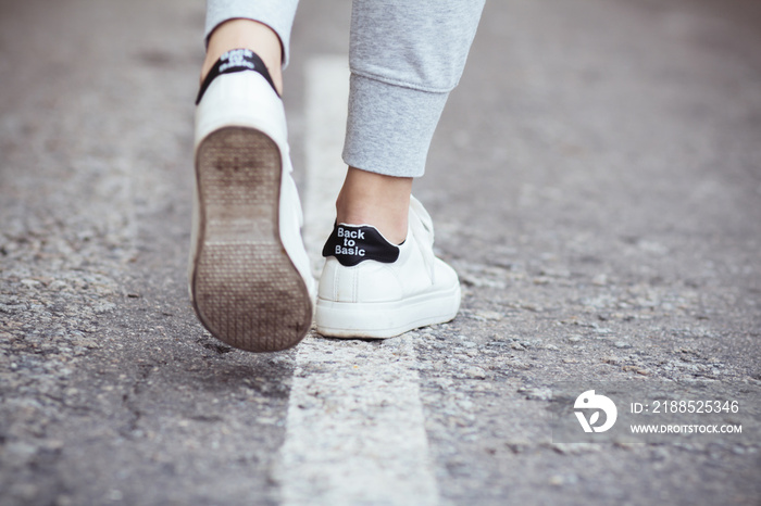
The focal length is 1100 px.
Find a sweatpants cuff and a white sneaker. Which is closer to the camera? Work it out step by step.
Sweatpants cuff: pixel (390, 127), depth ≈ 103.8 cm
White sneaker: pixel (246, 215), depth ≈ 92.2 cm
Depths: 92.2 < 103.8
Closer to the camera: white sneaker
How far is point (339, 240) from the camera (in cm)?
107.1
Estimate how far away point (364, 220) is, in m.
1.066
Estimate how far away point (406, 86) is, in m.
1.024
